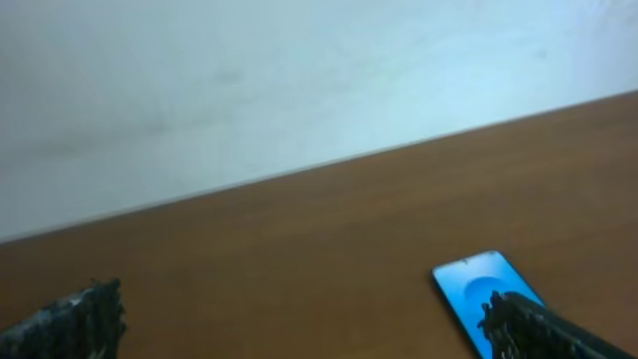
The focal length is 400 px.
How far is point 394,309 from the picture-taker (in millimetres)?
388

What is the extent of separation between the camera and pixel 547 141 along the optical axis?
571 millimetres

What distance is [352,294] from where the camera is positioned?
413 millimetres

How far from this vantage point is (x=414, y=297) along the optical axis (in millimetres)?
396

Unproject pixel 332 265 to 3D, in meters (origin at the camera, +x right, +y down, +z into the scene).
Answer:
(0.015, 0.096, 0.453)

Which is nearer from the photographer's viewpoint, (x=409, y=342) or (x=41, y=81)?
(x=409, y=342)

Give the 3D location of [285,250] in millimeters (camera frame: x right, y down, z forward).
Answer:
(-40, 86, 487)

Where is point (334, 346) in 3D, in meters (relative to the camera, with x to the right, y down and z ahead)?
(0.014, 0.152, 0.367)

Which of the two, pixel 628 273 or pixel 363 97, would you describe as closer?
pixel 628 273

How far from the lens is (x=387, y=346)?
358 mm

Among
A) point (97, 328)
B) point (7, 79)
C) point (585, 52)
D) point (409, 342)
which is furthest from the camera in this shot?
point (585, 52)

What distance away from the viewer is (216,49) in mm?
521

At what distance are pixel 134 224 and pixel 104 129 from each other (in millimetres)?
148

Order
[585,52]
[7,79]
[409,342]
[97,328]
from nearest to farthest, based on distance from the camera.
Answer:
1. [97,328]
2. [409,342]
3. [7,79]
4. [585,52]

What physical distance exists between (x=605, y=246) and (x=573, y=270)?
49mm

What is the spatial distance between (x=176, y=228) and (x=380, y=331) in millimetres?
333

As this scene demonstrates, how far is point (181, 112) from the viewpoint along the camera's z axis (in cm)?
56.0

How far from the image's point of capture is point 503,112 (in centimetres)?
62.7

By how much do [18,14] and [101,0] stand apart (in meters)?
0.102

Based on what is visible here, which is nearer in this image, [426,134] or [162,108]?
[162,108]

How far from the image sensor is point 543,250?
1.350 ft

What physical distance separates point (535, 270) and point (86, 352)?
1.336 feet

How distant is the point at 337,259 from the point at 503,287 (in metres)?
0.173
